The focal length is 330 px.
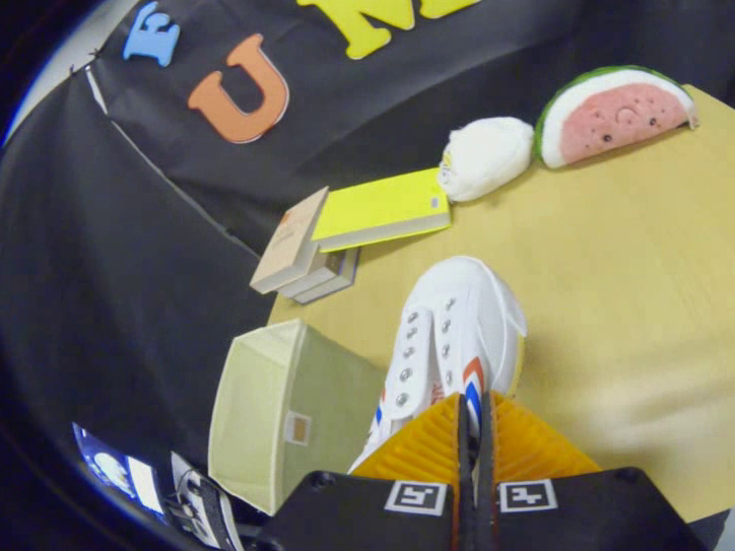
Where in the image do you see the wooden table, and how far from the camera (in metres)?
(690, 291), 0.207 metres

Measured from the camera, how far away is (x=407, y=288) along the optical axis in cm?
54.6

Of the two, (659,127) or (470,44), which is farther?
(470,44)

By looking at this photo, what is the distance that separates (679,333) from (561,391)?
0.141 metres

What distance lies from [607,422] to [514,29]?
2.749 ft

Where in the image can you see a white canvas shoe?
(452, 337)

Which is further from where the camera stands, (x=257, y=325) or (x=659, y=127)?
(x=257, y=325)

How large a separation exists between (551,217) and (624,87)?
0.279m

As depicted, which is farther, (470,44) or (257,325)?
(257,325)

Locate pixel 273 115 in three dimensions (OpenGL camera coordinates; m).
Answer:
(-0.300, 0.483, -0.780)

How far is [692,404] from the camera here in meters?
0.155

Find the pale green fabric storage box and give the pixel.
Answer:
[278,412]

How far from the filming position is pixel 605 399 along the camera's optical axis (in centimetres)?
23.0

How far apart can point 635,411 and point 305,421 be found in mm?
327

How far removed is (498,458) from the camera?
8.3 centimetres

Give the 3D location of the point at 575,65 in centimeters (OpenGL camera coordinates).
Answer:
(42.9, 57.3, -49.0)

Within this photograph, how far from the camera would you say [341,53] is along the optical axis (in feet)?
2.013

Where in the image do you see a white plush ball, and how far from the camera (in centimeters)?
[485, 157], 48.3 centimeters

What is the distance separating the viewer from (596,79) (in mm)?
321

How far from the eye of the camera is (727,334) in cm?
15.5

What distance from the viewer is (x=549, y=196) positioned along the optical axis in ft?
1.435

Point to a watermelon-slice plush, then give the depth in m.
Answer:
[613,114], 0.325 m

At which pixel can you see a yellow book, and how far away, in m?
[381, 207], 0.609 m
